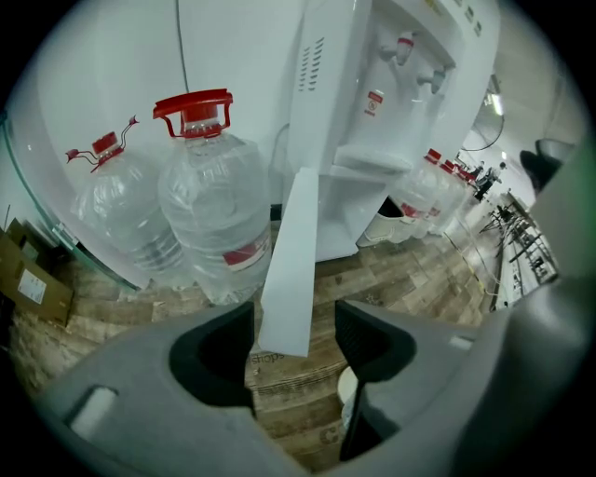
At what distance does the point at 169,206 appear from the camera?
0.185m

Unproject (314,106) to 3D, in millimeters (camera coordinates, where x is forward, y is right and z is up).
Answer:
(209, 32, 244)

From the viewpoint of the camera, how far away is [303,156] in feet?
0.994

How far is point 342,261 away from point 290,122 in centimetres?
57.2

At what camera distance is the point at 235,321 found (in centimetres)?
6.6

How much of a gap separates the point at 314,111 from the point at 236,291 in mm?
534

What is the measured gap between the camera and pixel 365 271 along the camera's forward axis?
0.589m

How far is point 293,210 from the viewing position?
18.5cm

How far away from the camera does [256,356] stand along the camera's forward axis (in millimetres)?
346

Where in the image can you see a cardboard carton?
(33, 288)

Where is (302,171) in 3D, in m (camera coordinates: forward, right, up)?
(0.253, 0.009, 0.121)

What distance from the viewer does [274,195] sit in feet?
1.966

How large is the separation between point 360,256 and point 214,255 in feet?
1.978

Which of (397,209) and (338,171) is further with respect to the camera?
(397,209)

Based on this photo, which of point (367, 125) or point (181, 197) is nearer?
point (181, 197)

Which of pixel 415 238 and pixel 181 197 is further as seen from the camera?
pixel 415 238

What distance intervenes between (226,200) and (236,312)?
20.3 cm

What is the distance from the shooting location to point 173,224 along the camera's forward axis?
21.6 centimetres
